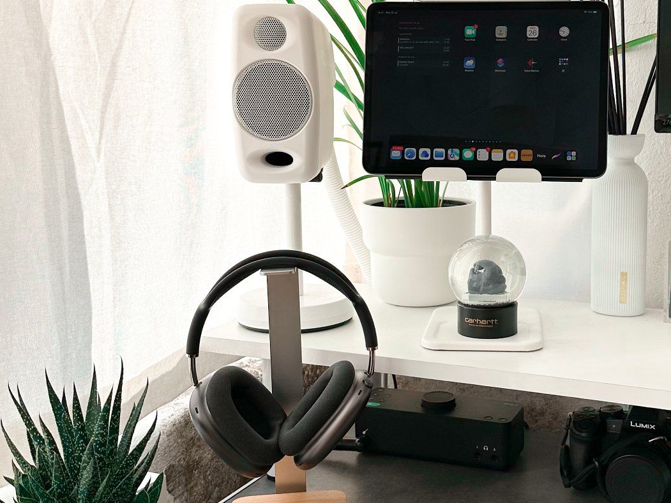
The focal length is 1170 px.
What's the z-distance of pixel (188,476) from the camera? (Unit: mm)
1200 millimetres
Which is at a greater distance from the camera, the black reed diffuser stick at (614,31) or the airpods max headphones?
the black reed diffuser stick
Range to the tablet on stand? (Unit: mm)
1096 millimetres
is pixel (46,216) more distant from the lens than pixel (490,449)
Yes or no?
no
What distance is the headphone headband from the camera at? (Unit: mm)
1054 millimetres
